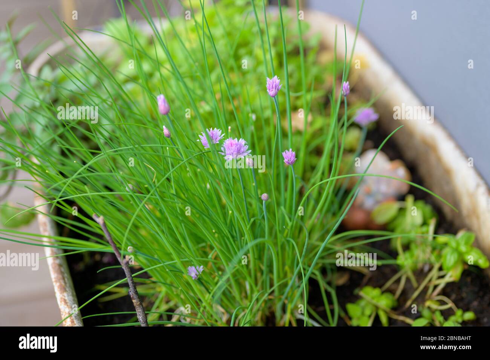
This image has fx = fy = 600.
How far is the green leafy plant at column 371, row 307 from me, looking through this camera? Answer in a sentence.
The z-distance from the camera to the green leafy plant at column 371, row 307 is 0.797 m.

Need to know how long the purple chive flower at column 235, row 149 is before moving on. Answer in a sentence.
In real life, the purple chive flower at column 235, row 149 is about 0.028 m long.

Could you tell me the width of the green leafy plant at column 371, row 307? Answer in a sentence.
The true width of the green leafy plant at column 371, row 307 is 0.058 m.

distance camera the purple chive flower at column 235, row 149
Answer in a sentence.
The camera sees the purple chive flower at column 235, row 149 at a depth of 0.569 m.

